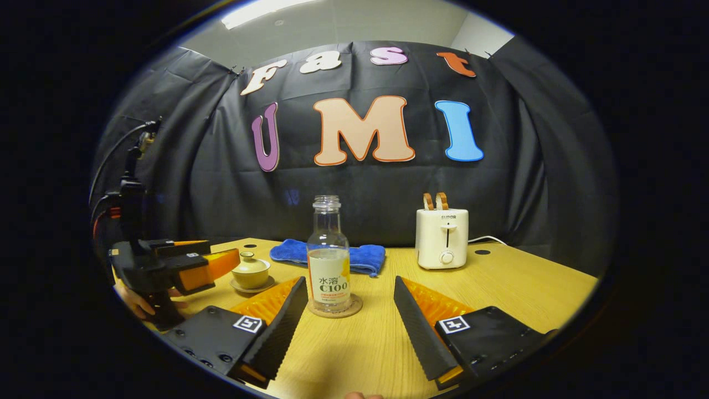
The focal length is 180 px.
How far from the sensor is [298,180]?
0.773 metres

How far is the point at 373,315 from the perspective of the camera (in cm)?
26.2

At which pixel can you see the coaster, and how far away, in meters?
(354, 305), 0.294 meters

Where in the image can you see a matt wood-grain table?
(520, 291)

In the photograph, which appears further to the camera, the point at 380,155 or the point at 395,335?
the point at 380,155

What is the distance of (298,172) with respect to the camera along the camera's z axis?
2.524ft

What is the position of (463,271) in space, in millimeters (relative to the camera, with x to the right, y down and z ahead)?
(313, 220, 409)

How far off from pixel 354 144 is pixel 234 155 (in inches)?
29.06

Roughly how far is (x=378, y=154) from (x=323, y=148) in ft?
0.797

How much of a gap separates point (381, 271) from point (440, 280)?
17.4 centimetres

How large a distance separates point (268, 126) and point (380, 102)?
0.588 m

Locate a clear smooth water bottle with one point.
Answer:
[328, 256]

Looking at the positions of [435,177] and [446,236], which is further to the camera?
[435,177]

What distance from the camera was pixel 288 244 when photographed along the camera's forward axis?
2.054ft

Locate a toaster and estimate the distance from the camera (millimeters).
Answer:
(442,237), 440 millimeters

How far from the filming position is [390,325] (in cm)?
22.5

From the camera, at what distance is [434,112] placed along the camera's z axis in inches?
25.20

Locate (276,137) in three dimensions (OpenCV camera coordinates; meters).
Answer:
(-0.395, -0.379, 0.765)

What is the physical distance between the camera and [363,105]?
2.295ft

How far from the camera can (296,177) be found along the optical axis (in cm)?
77.3

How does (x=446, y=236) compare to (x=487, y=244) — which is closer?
(x=446, y=236)
